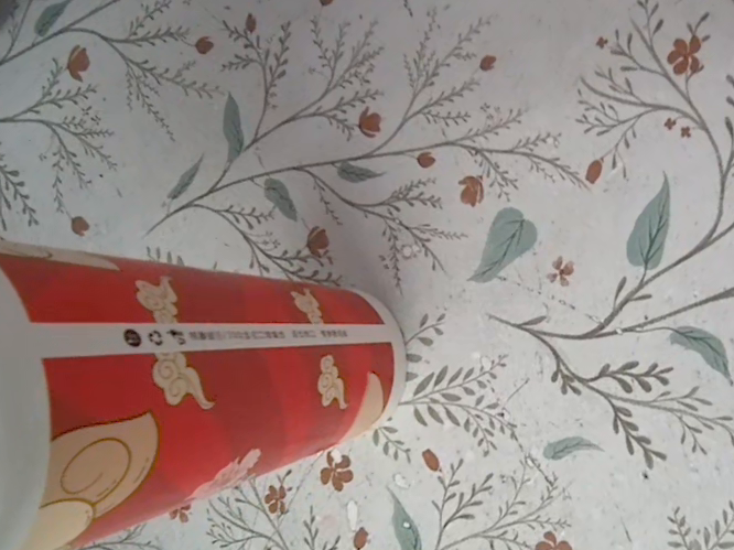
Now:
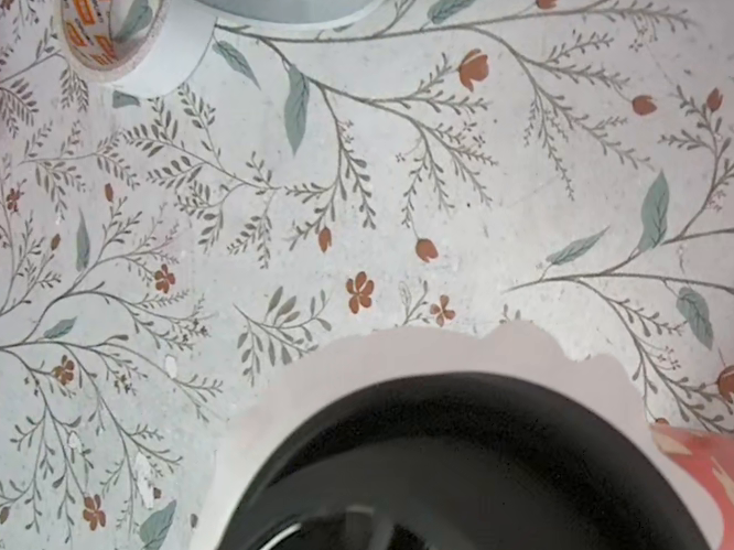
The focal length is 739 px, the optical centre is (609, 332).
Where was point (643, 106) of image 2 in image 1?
[203, 46]
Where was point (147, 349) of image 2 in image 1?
out of view
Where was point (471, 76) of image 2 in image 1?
[77, 69]
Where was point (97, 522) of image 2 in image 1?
out of view
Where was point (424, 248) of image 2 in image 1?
[78, 225]
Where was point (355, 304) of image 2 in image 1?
hidden
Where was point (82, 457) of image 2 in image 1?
out of view
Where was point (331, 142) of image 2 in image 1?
out of view
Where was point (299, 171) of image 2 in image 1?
out of view
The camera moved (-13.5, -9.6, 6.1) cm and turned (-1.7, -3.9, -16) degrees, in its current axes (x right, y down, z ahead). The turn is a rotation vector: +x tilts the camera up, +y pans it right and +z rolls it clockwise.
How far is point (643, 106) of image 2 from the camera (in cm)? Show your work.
In image 1: (203, 46)
Lens distortion: small, but non-square pixels can throw off triangulation
Depth ≈ 28.7 cm
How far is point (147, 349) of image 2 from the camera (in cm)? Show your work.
In image 1: out of view, so can't triangulate
Depth ≈ 38.9 cm
